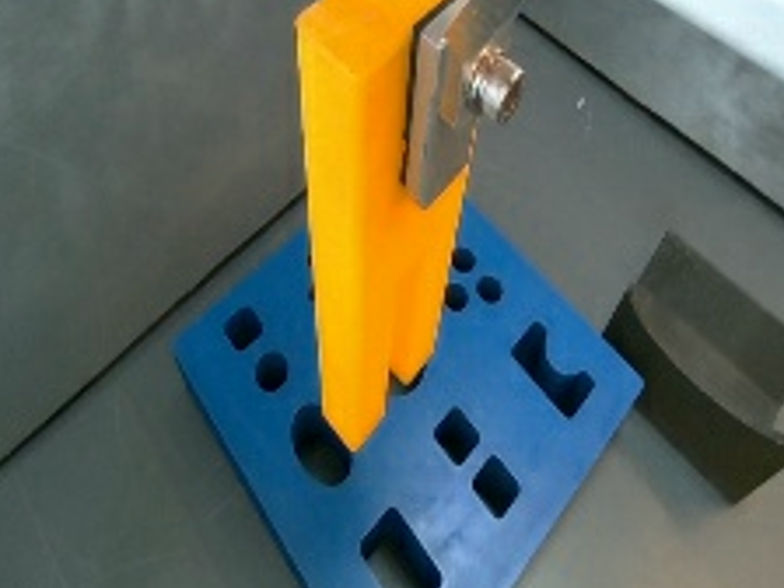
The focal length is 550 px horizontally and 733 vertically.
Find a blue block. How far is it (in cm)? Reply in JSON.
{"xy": [411, 460], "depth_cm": 33.9}
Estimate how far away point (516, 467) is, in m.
0.338
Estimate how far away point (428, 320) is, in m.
0.228
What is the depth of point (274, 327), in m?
0.380
